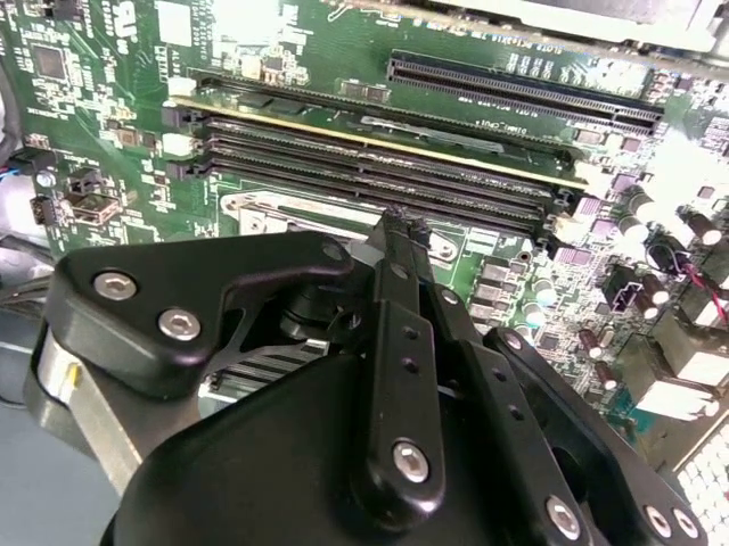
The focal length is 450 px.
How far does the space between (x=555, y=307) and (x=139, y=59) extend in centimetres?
19.5

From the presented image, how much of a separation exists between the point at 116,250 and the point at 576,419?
98mm

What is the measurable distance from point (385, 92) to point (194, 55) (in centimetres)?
7.1

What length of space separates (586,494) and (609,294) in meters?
0.117

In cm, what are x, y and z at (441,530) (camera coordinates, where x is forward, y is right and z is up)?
(6.3, 1.1, -3.6)

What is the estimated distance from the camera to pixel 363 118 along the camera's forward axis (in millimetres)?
149

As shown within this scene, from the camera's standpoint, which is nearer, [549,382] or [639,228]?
[549,382]

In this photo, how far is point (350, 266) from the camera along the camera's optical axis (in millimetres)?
111

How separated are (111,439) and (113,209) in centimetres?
16.4

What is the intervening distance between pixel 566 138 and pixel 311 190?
9.7 centimetres

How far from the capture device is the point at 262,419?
0.067 meters

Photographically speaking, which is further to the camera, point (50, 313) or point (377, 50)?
point (377, 50)

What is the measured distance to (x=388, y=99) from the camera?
16.2 cm

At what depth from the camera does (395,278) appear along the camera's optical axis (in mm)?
115

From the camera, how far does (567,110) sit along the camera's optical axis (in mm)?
145

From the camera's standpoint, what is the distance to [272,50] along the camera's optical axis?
15.9 centimetres

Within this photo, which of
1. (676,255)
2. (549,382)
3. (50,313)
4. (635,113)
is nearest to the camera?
(50,313)

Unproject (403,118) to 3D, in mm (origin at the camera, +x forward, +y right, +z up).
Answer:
(159, 15, 53)

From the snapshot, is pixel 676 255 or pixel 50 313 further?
pixel 676 255

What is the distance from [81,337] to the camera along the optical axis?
0.068 metres

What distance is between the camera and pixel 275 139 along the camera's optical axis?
176 millimetres

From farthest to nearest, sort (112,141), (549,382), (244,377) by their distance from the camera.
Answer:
(244,377) > (112,141) > (549,382)

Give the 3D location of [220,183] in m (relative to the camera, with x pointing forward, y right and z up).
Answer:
(0.191, -0.060, 0.037)
